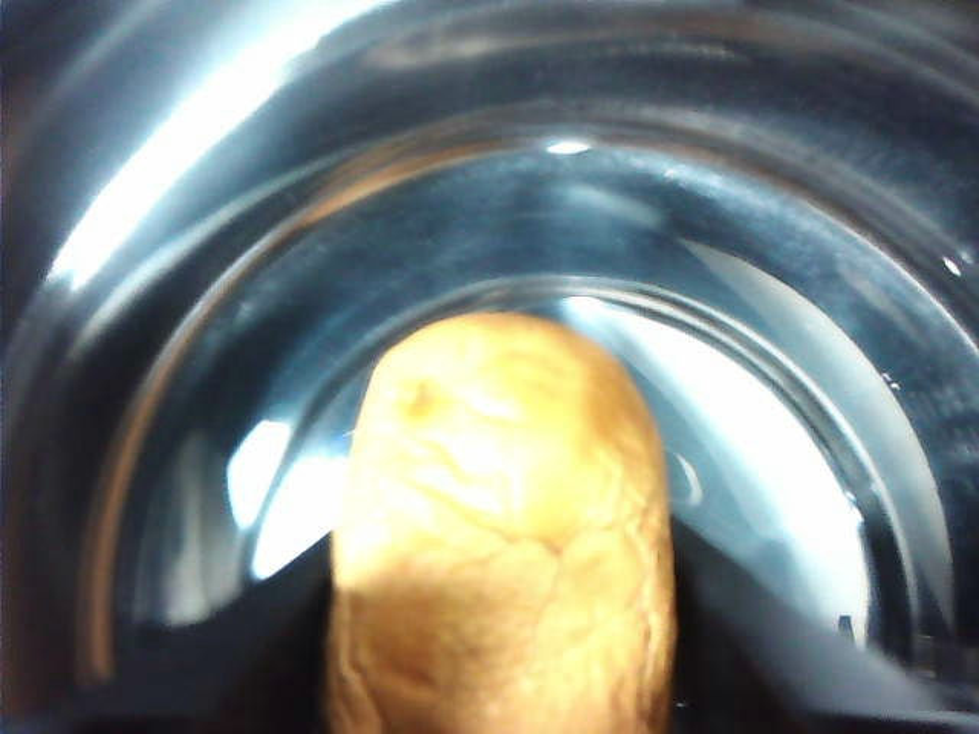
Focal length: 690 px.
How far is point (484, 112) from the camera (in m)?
0.127
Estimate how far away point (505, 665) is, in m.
0.082
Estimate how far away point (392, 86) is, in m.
0.119
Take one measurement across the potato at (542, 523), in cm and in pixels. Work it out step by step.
Real span ≈ 4.4 cm
Edge pixels: (341, 523), (667, 523)
Apparent span = 667 - 341 = 326 px
